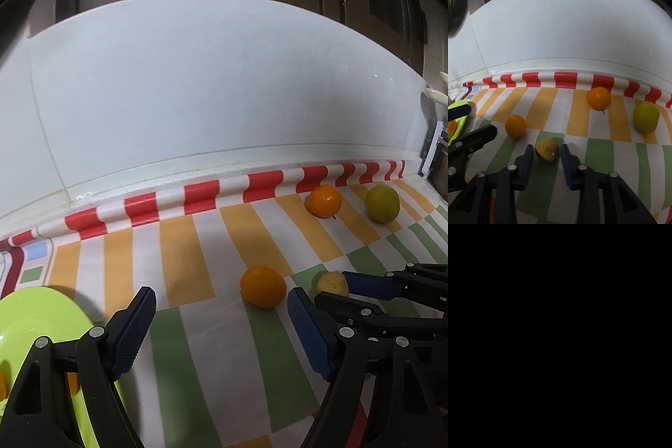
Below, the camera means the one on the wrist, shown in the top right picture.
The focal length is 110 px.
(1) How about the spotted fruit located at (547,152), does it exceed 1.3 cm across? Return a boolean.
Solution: true
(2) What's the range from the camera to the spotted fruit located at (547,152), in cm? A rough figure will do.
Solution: 11
